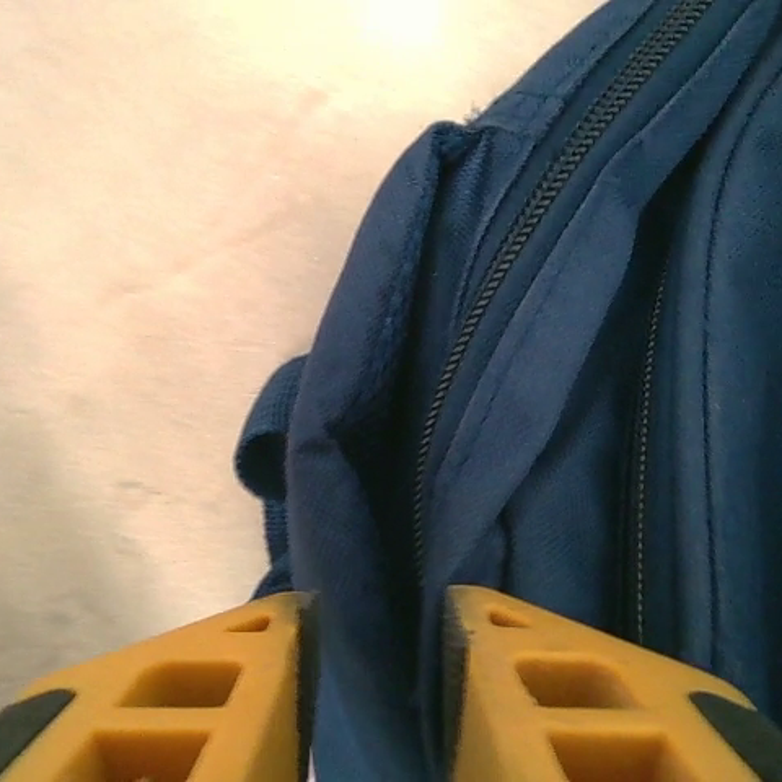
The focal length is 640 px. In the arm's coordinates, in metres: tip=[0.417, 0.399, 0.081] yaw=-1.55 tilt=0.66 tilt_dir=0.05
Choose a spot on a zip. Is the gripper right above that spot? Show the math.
Zip: pixel (551, 188)
Going straight down, the gripper lands at: (390, 626)
Gap right in the picture ≈ 0.031 m
Gap up in the picture ≈ 0.076 m
Picture right, in the arm's axes = (cos(yaw), sin(yaw)) = (cos(-1.55), sin(-1.55)) = (0.021, -1.000)
Picture up, in the arm's axes = (-sin(yaw), cos(yaw)) = (1.000, 0.021)
Move = gap right × picture right + gap up × picture up = 0.031 × (0.021, -1.000) + 0.076 × (1.000, 0.021) = (0.077, -0.029) m
New position = tip + move = (0.417, 0.399) + (0.077, -0.029) = (0.494, 0.370) m
Distance to move = √(0.077² + (-0.029)²) = 0.082 m
Lined up (within 0.02 m)? 0.082 ≥ 0.02, so no
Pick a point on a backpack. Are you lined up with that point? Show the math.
Backpack: pixel (595, 390)
Going straight down, the gripper lands at: (390, 626)
Gap right in the picture ≈ 0.045 m
Gap up in the picture ≈ 0.044 m
Picture right, in the arm's axes = (cos(yaw), sin(yaw)) = (cos(-1.55), sin(-1.55)) = (0.021, -1.000)
Picture up, in the arm's axes = (-sin(yaw), cos(yaw)) = (1.000, 0.021)
Move = gap right × picture right + gap up × picture up = 0.045 × (0.021, -1.000) + 0.044 × (1.000, 0.021) = (0.045, -0.044) m
New position = tip + move = (0.417, 0.399) + (0.045, -0.044) = (0.462, 0.355) m
Distance to move = √(0.045² + (-0.044)²) = 0.063 m
Lined up (within 0.02 m)? 0.063 ≥ 0.02, so no
